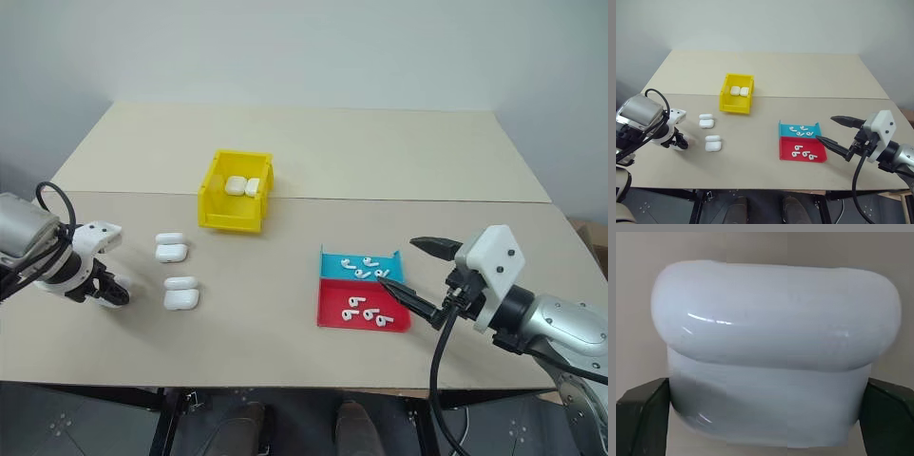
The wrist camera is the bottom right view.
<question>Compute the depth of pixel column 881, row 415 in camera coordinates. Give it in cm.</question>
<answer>The camera is 8.4 cm from pixel column 881, row 415.</answer>
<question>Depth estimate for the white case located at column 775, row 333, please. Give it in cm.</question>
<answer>About 7.6 cm from the camera.</answer>
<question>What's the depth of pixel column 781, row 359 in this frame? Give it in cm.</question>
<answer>Estimated at 8.0 cm.</answer>
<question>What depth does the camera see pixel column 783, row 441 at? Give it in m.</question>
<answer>Its depth is about 0.093 m.</answer>
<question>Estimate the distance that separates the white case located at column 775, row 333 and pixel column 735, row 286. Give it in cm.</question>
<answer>Straight line: 1.3 cm.</answer>
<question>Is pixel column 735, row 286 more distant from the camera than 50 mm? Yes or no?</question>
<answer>Yes</answer>
